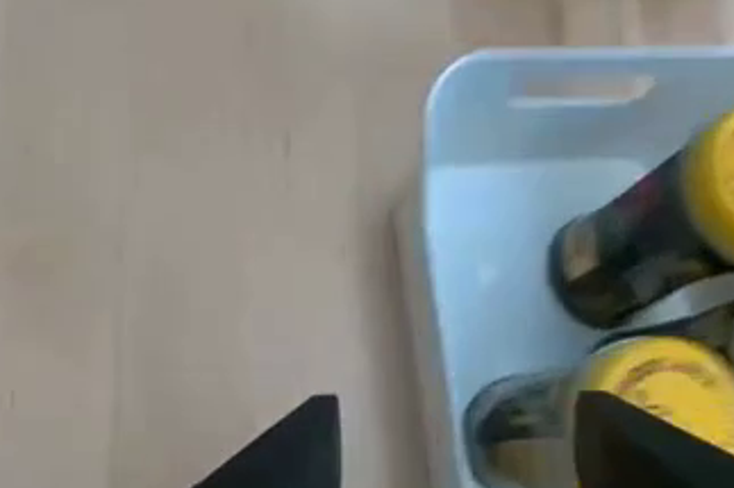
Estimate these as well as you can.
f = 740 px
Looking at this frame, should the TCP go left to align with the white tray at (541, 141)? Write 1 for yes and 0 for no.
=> 0
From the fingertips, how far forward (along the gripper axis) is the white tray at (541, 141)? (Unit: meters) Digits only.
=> 0.211
